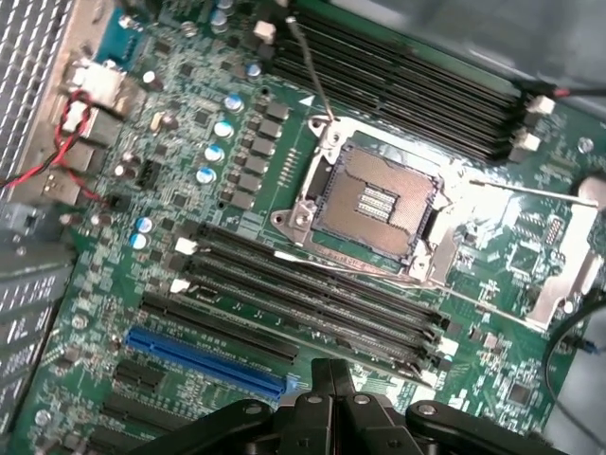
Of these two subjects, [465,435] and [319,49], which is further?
[319,49]

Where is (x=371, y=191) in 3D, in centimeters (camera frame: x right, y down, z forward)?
(3.9, -2.3, 20.7)

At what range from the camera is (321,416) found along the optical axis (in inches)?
3.73

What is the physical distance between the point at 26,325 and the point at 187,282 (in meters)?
0.082

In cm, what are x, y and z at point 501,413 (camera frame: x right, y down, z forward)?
(11.7, 10.7, 21.7)

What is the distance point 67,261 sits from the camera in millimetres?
199

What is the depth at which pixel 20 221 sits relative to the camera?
17.5cm

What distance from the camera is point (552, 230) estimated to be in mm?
213

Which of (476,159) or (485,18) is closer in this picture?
(485,18)

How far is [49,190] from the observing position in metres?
0.186

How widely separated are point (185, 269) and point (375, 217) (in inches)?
4.16

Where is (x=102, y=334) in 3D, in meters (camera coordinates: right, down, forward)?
(-0.112, 0.057, 0.208)

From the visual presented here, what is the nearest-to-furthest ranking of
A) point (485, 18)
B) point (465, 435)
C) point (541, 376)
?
point (465, 435) → point (485, 18) → point (541, 376)

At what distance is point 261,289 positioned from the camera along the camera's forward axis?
0.203m

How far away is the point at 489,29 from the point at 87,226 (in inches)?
9.05

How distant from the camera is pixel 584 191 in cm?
20.8

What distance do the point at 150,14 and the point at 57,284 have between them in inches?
5.91

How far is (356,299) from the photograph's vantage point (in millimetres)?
211

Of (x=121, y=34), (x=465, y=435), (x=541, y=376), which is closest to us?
(x=465, y=435)

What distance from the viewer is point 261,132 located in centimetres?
19.9

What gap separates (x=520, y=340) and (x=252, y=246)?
0.164 metres

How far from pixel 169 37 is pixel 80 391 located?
20.3 centimetres

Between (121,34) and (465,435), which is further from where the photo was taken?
(121,34)
